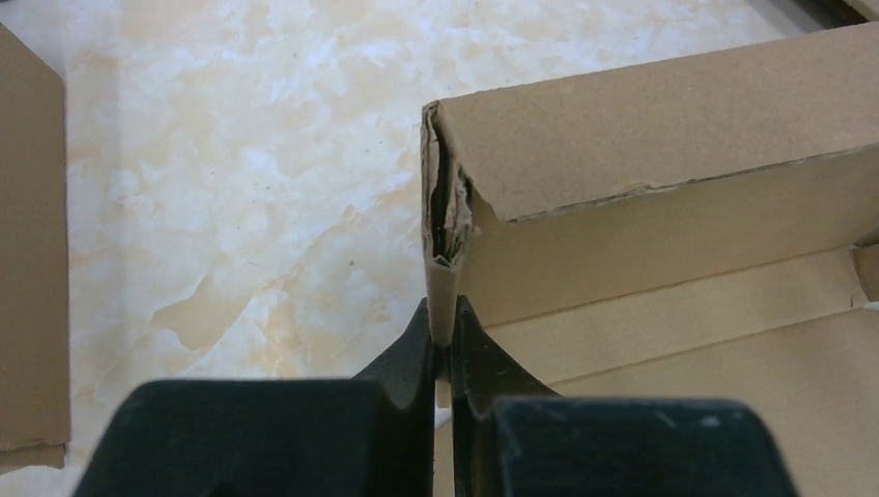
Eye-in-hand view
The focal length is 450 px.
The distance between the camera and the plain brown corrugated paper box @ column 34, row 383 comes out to 6.6 inches.
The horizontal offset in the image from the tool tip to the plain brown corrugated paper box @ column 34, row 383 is 6.2 inches to the left.
